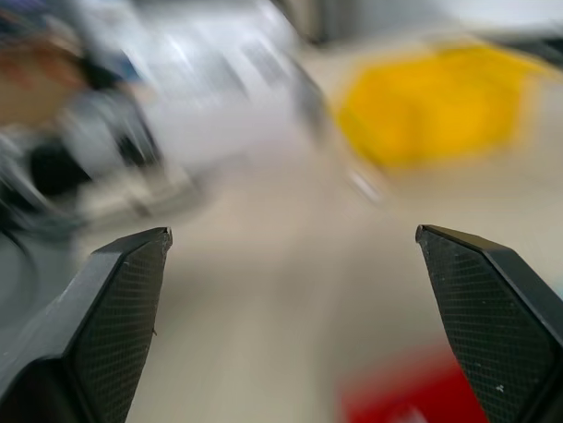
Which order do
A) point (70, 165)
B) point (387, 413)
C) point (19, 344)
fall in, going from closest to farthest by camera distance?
point (19, 344), point (387, 413), point (70, 165)

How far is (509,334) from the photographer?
0.07 m

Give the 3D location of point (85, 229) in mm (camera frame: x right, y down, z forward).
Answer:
(-205, 19, 375)

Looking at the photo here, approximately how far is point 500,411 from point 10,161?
1.042 feet

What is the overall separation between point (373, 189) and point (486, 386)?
0.29 metres

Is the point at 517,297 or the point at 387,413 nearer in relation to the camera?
the point at 517,297

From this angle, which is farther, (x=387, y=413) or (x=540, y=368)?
(x=387, y=413)

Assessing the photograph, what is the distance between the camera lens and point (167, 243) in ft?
0.33

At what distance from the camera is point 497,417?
2.69 inches

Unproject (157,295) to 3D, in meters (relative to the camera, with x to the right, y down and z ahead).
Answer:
(-0.030, 0.020, 0.088)

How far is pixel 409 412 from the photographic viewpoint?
176mm

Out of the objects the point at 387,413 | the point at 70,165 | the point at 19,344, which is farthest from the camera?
the point at 70,165

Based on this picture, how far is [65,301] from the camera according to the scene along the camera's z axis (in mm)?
62

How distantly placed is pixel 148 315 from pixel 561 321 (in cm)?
7.8

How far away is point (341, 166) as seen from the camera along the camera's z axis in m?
0.39

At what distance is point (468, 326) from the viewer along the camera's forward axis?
78mm

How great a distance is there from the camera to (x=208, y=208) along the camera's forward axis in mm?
371

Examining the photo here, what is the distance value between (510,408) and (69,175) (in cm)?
30.8

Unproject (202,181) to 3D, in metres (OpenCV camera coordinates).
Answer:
(-0.090, -0.034, 0.413)

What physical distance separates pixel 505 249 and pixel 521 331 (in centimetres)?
1.8

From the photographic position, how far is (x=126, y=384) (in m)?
0.07

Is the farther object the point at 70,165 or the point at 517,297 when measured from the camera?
the point at 70,165

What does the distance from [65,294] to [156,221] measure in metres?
0.32
